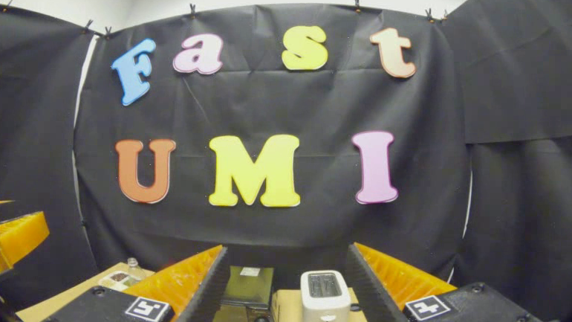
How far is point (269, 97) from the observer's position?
0.908m

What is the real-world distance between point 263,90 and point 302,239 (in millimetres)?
669

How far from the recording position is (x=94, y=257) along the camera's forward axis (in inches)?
33.20

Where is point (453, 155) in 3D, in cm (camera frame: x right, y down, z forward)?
(70.7, -2.1, 82.6)

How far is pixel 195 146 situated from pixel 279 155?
339mm

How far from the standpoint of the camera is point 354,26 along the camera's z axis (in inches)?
37.36

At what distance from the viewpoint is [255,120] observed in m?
0.903

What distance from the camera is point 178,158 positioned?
89.7 centimetres

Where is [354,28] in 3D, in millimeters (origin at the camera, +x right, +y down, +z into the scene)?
(337, -716, 948)

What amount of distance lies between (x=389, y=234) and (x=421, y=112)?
569 mm

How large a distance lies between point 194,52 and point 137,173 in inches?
26.12

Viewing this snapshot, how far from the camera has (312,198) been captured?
2.838 ft

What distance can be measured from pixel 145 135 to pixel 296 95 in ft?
2.152

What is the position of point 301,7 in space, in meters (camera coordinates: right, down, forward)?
(0.082, -0.847, 0.934)

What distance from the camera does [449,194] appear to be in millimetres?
813

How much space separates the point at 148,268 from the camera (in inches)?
33.16

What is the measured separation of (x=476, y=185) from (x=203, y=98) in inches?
47.89

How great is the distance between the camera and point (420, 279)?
3.50 inches
